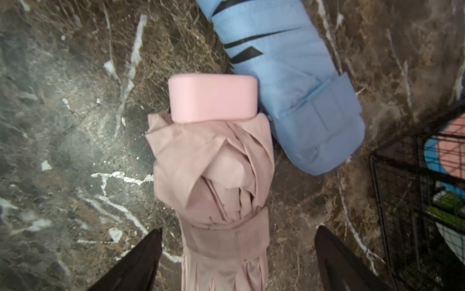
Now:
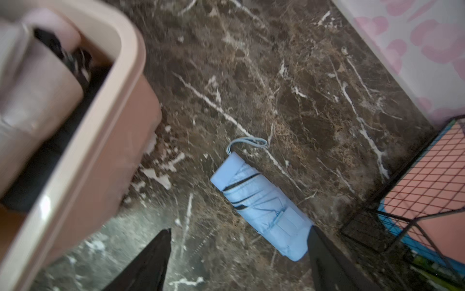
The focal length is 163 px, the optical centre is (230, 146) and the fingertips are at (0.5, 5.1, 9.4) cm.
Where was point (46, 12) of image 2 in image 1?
out of view
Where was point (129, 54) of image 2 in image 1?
out of view
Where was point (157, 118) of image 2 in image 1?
out of view
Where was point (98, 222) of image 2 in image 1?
out of view
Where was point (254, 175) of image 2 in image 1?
out of view
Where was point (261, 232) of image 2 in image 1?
[273, 116]
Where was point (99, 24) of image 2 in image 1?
out of view
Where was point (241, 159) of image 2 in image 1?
out of view
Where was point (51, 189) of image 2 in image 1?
out of view
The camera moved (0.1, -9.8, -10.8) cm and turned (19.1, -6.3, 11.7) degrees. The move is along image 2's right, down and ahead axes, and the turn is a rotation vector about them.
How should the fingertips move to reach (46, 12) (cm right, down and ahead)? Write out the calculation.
Match in image 1: out of view, so can't triangulate
Estimated depth ≈ 16.0 cm
Right of the camera ≈ -18.2 cm
Down from the camera ≈ -12.3 cm
From the fingertips = (right, down, depth) - fingertips = (-18.2, -12.3, 16.0) - (0.5, 5.1, 9.4) = (-18.7, -17.4, 6.6) cm
Between the fingers? no
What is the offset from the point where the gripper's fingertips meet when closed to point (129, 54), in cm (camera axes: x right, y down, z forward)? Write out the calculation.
Match in image 1: out of view, so can't triangulate
Estimated depth ≈ 12.9 cm
Right of the camera ≈ -8.0 cm
Down from the camera ≈ -6.7 cm
From the fingertips = (right, down, depth) - fingertips = (-8.0, -6.7, 12.9) - (0.5, 5.1, 9.4) = (-8.5, -11.8, 3.5) cm
Between the fingers? no
